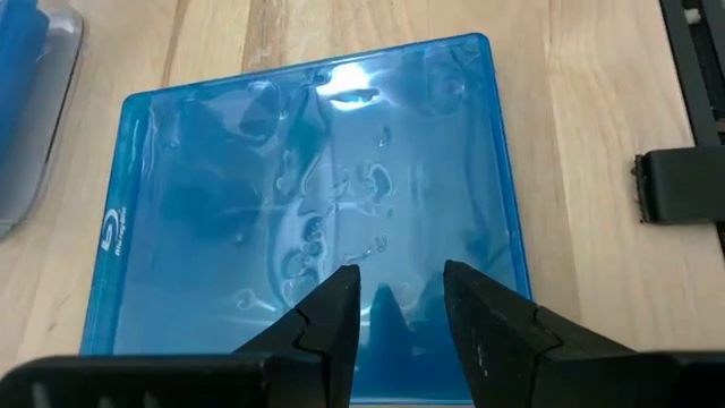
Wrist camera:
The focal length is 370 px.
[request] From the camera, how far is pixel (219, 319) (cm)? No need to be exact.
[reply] 14
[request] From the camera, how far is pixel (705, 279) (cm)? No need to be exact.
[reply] 11
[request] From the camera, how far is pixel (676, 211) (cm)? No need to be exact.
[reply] 12
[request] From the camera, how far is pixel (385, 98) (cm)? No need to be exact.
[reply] 15
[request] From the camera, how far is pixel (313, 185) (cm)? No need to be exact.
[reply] 14
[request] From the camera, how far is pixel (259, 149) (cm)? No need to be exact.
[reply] 15
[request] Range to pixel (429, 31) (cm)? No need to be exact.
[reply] 16
